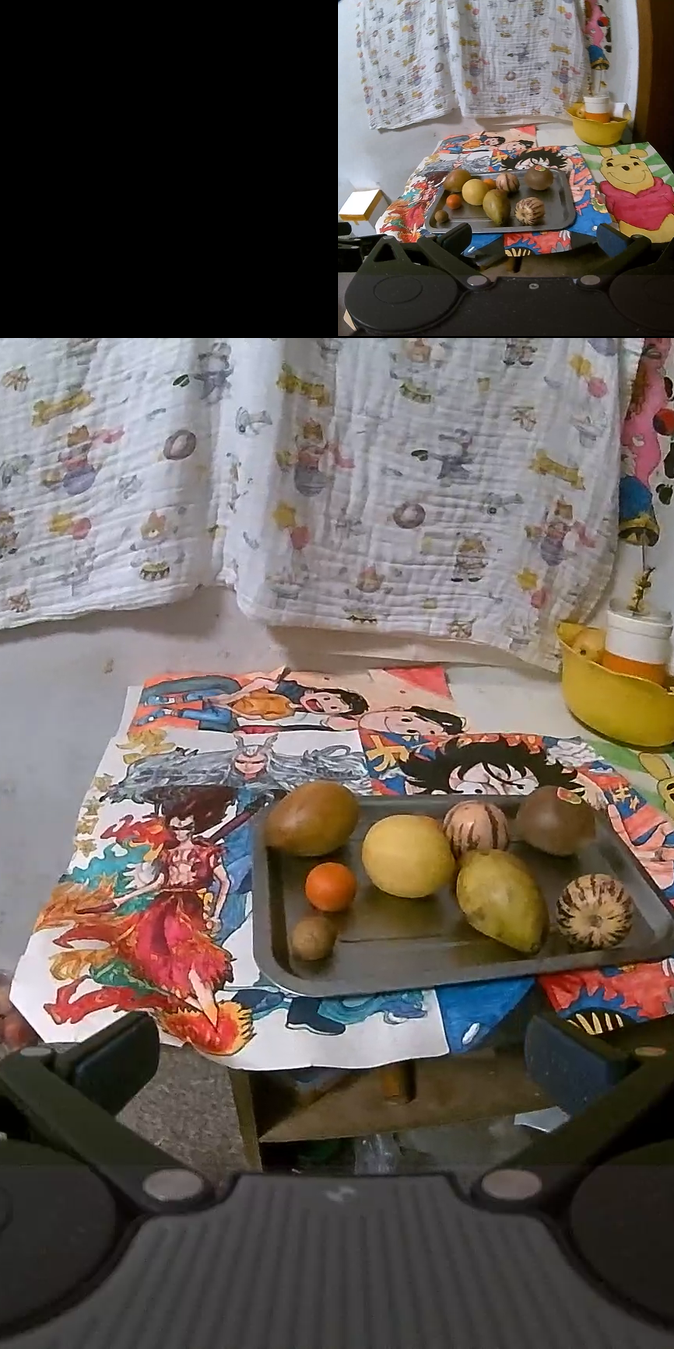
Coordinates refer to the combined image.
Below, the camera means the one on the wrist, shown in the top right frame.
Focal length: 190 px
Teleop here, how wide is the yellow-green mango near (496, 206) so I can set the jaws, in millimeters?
approx. 52 millimeters
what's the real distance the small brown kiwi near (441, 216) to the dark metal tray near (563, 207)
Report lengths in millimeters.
approx. 250 millimeters
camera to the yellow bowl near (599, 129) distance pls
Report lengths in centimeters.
approx. 52.9 centimeters
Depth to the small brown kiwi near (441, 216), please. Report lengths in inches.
approx. 14.2 inches
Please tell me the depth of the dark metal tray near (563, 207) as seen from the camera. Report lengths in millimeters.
approx. 383 millimeters
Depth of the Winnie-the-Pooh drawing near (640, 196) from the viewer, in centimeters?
approx. 39.1 centimeters
